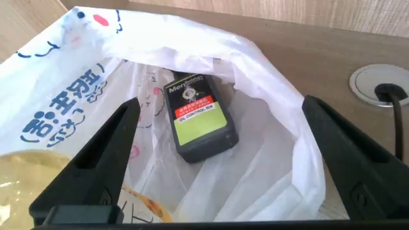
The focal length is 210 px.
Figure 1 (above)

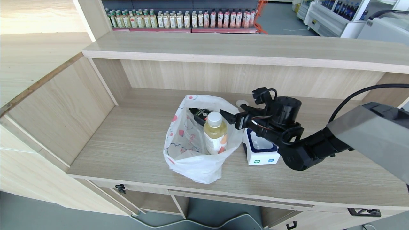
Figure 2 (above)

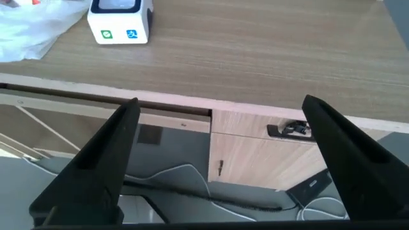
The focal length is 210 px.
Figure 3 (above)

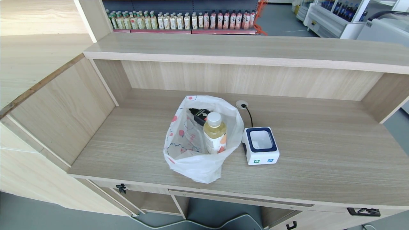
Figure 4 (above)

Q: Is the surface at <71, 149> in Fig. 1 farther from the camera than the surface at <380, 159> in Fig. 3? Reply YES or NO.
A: YES.
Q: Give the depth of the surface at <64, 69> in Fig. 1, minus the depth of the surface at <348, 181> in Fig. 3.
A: 11cm.
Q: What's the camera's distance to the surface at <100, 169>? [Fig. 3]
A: About 8cm.
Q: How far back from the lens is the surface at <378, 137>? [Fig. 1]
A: About 19cm.
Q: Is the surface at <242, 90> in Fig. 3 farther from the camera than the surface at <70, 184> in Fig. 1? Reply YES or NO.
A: YES.
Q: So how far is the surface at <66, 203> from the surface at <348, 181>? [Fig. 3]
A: About 10cm.
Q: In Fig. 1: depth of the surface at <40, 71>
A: About 18cm.
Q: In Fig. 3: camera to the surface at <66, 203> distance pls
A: About 6cm.
